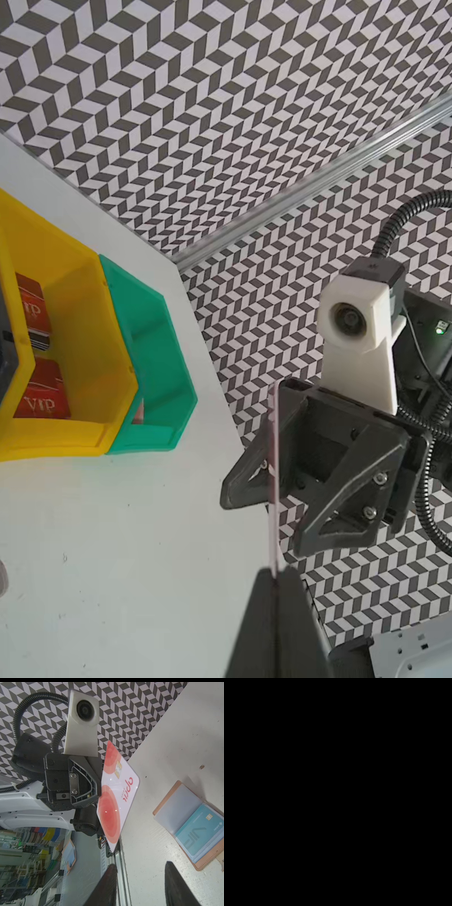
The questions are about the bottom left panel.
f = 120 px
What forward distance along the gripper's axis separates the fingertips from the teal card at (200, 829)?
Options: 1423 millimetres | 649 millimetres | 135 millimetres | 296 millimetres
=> 135 millimetres
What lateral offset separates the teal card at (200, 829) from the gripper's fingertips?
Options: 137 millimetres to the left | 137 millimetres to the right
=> 137 millimetres to the right
